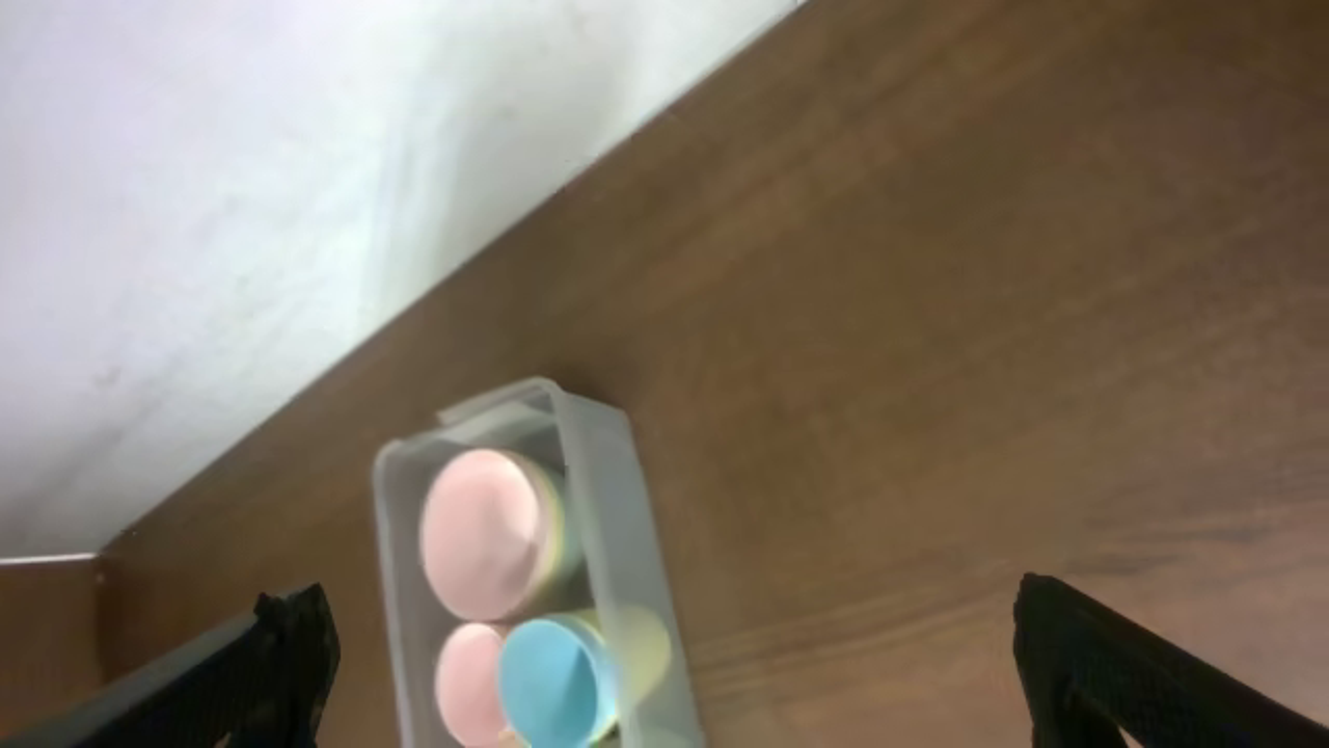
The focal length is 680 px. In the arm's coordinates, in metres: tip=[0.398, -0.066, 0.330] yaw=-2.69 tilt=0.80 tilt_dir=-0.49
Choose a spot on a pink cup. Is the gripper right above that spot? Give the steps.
Pink cup: pixel (501, 549)
Where the gripper would land: (970, 534)
Gap right in the image ≈ -0.307 m
Gap up in the image ≈ -0.018 m
Image right, in the arm's axes = (cos(yaw), sin(yaw)) = (cos(-2.69), sin(-2.69)) = (-0.900, -0.436)
Image up, in the arm's axes = (-sin(yaw), cos(yaw)) = (0.436, -0.900)
Move = gap right · image right + gap up · image up = -0.307 · (-0.900, -0.436) + (-0.018) · (0.436, -0.900) = (0.268, 0.150) m
Goal = tip + move = (0.398, -0.066) + (0.268, 0.150) = (0.666, 0.084) m
Length of the move = √(0.268² + 0.150²) = 0.307 m
Lined up (within 0.02 m)? 0.307 ≥ 0.02, so no
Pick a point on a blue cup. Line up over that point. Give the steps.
Blue cup: pixel (555, 663)
Where the gripper would land: (970, 534)
Gap right in the image ≈ -0.219 m
Gap up in the image ≈ -0.078 m
Image right, in the arm's axes = (cos(yaw), sin(yaw)) = (cos(-2.69), sin(-2.69)) = (-0.900, -0.436)
Image up, in the arm's axes = (-sin(yaw), cos(yaw)) = (0.436, -0.900)
Move = gap right · image right + gap up · image up = -0.219 · (-0.900, -0.436) + (-0.078) · (0.436, -0.900) = (0.163, 0.166) m
Goal = tip + move = (0.398, -0.066) + (0.163, 0.166) = (0.561, 0.100) m
Length of the move = √(0.163² + 0.166²) = 0.233 m
Already lined up (within 0.02 m)? 0.233 ≥ 0.02, so no
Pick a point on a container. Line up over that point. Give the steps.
Container: pixel (528, 418)
Where the gripper would land: (970, 534)
Gap right in the image ≈ -0.285 m
Gap up in the image ≈ 0.076 m
Image right, in the arm's axes = (cos(yaw), sin(yaw)) = (cos(-2.69), sin(-2.69)) = (-0.900, -0.436)
Image up, in the arm's axes = (-sin(yaw), cos(yaw)) = (0.436, -0.900)
Move = gap right · image right + gap up · image up = -0.285 · (-0.900, -0.436) + 0.076 · (0.436, -0.900) = (0.290, 0.056) m
Goal = tip + move = (0.398, -0.066) + (0.290, 0.056) = (0.688, -0.010) m
Length of the move = √(0.290² + 0.056²) = 0.295 m
Already lined up (within 0.02 m)? 0.295 ≥ 0.02, so no
